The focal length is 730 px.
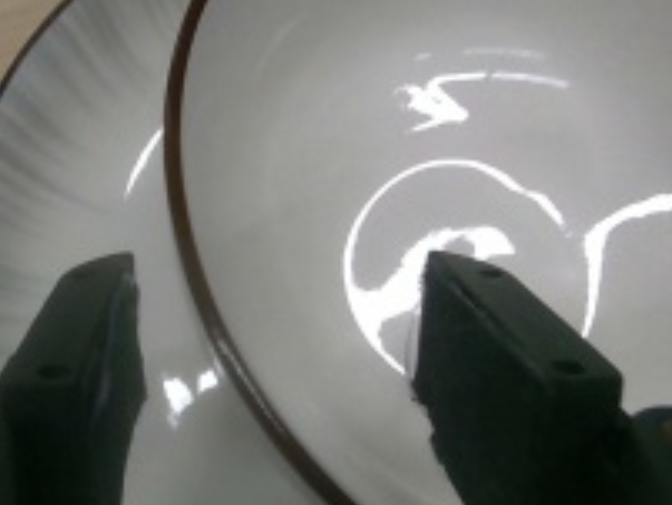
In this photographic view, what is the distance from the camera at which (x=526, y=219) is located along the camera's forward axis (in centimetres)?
16.4

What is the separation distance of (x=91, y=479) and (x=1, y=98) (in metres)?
0.086

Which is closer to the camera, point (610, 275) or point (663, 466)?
point (663, 466)

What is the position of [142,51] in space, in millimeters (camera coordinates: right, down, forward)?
(-41, -42, 148)

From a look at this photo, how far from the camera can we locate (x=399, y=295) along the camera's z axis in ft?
0.499

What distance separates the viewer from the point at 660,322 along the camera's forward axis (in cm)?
16.1

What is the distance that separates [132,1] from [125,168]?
0.034 metres

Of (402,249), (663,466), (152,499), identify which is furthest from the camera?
(402,249)

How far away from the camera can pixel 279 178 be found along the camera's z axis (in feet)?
0.491

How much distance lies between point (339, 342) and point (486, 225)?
4.1 centimetres

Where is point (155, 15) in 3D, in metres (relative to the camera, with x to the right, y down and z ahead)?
(-0.038, -0.050, 0.148)

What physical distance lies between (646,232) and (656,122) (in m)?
0.023

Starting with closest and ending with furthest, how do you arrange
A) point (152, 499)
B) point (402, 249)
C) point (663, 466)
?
point (663, 466), point (152, 499), point (402, 249)

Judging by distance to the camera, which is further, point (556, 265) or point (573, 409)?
point (556, 265)

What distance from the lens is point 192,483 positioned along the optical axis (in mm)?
133

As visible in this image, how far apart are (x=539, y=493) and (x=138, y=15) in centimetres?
11.9

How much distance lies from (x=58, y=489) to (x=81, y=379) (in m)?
0.011

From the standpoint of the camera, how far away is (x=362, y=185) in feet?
0.516

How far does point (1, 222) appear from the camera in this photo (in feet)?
0.409

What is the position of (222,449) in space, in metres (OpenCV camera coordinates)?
(-0.022, 0.038, 0.137)

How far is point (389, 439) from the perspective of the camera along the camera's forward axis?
14.2cm

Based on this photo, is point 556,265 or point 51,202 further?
point 556,265

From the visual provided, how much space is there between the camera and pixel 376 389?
0.145 meters
